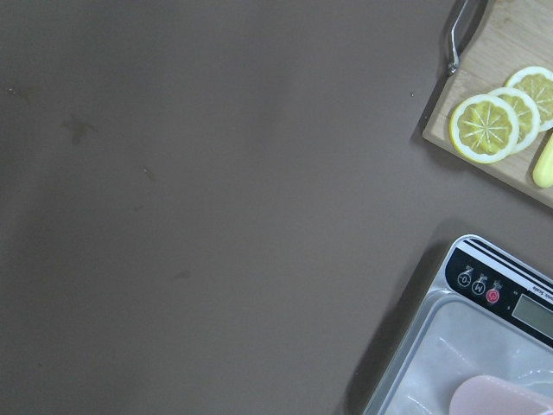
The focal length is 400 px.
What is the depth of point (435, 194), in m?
0.359
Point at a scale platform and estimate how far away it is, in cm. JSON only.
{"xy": [480, 326], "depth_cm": 32.3}
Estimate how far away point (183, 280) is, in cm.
33.6
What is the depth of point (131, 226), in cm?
33.3
